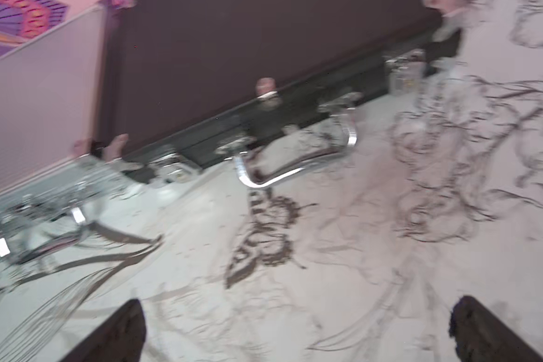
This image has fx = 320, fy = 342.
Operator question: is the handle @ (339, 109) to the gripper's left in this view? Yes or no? No.
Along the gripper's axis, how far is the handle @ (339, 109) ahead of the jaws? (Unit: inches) That'd be 6.9 in.
